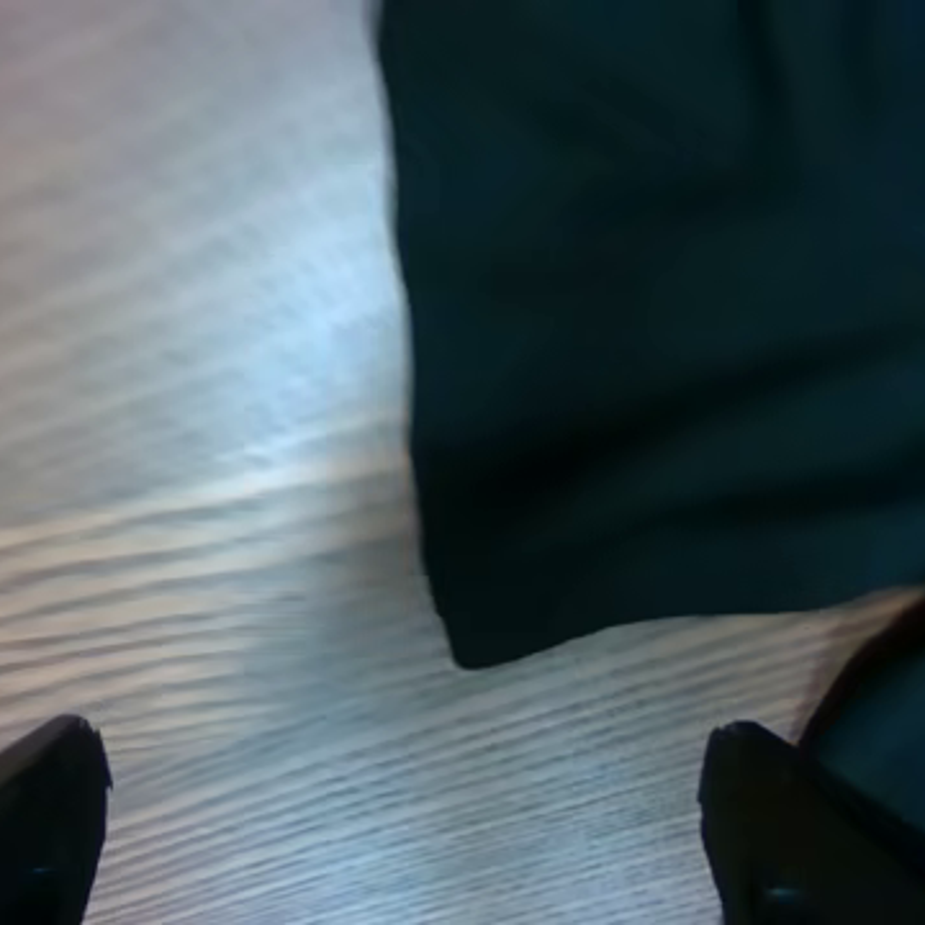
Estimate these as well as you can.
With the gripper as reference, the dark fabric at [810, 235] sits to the right.
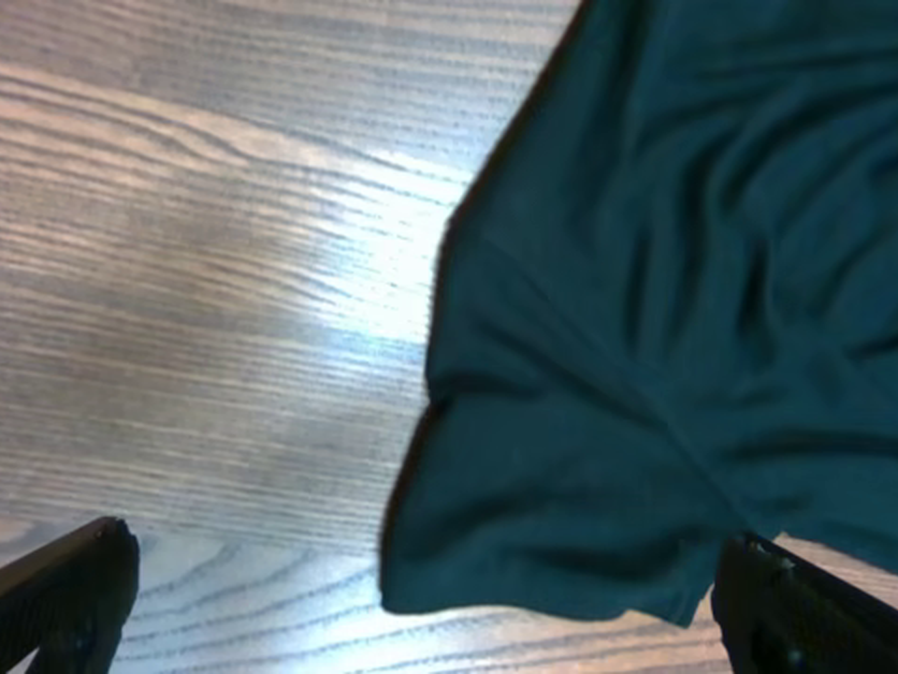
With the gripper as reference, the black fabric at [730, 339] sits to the right.
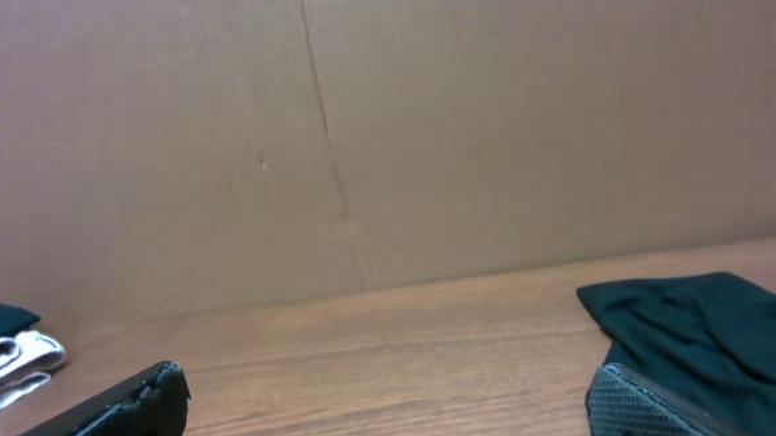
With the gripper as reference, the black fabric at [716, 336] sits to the right.
